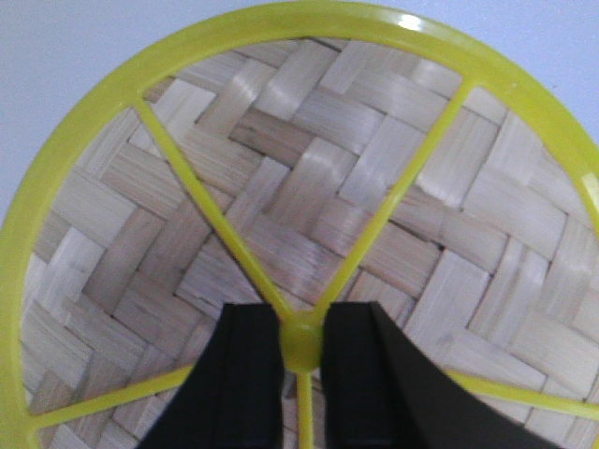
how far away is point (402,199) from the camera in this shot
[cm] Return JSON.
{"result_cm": 14.2}

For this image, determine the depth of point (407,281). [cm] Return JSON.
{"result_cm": 13.7}

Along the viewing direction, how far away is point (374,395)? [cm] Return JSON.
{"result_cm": 8.6}

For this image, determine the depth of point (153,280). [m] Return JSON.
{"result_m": 0.138}

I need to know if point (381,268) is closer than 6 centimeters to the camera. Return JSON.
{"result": false}

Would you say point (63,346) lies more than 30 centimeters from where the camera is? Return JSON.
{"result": false}

